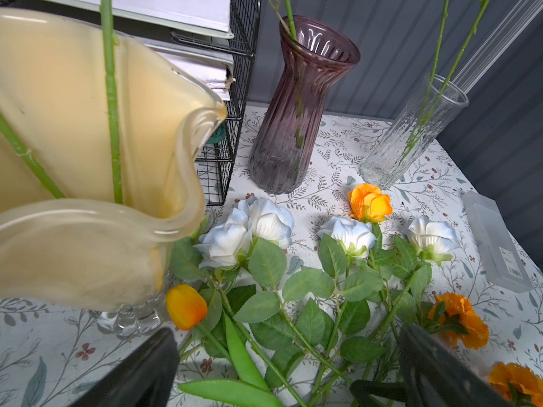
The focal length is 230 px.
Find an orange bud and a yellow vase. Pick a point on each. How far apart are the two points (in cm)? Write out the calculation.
Orange bud: pixel (185, 303), depth ≈ 23.7 cm
Yellow vase: pixel (82, 250), depth ≈ 8.6 cm
Difference in the image plane ≈ 8.3 cm
Depth difference = 23.7 - 8.6 = 15.1 cm
Distance = √(difference in the image plane² + depth difference²) = √(8.3² + 15.1²) = 17.2 cm
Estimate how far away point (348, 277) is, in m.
0.313
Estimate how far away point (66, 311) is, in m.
0.235
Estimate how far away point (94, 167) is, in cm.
16.3
